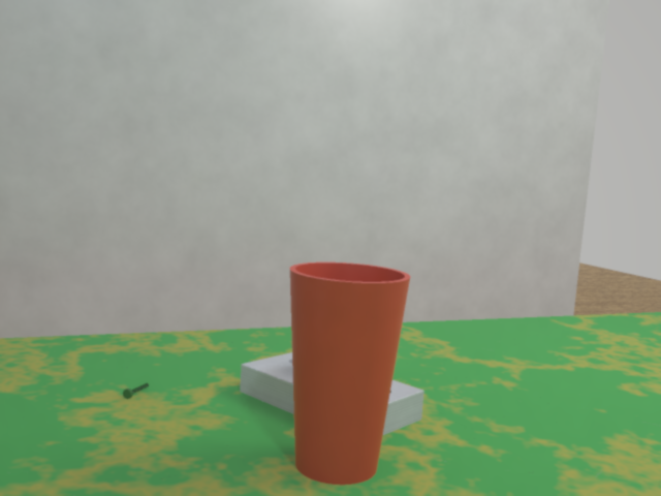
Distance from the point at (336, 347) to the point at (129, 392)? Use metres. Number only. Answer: 0.191
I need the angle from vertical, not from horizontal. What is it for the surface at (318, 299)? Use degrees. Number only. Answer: 5
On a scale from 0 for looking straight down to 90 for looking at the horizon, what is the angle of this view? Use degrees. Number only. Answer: 83
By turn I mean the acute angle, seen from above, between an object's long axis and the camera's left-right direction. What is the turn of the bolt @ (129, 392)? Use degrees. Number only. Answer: 68
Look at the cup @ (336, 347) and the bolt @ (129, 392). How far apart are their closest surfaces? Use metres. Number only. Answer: 0.139
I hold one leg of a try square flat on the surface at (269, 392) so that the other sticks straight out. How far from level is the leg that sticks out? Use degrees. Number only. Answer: 0
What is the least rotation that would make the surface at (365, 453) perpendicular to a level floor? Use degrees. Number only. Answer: 5
